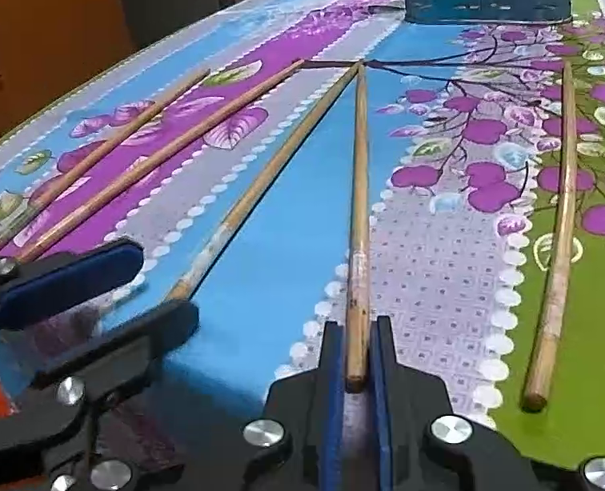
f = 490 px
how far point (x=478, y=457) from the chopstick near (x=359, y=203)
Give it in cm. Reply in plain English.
A straight line from point (x=478, y=457) to the chopstick near (x=359, y=203) would be 12.4 cm long.
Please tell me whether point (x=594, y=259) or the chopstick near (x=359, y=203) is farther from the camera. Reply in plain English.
Between the chopstick near (x=359, y=203) and point (x=594, y=259), the one that lies farther from the camera is the chopstick near (x=359, y=203).
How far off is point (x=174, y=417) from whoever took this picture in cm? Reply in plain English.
Measured from the camera, point (x=174, y=417) is 15.0 cm away.
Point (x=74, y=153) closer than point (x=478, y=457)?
Nope
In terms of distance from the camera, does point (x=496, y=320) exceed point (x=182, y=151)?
Nope
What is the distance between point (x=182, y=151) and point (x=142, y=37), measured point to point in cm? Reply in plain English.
The vector from point (x=182, y=151) to point (x=142, y=37) has a length of 103.9 cm.
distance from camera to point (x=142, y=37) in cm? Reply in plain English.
The camera is separated from point (x=142, y=37) by 112.7 cm.
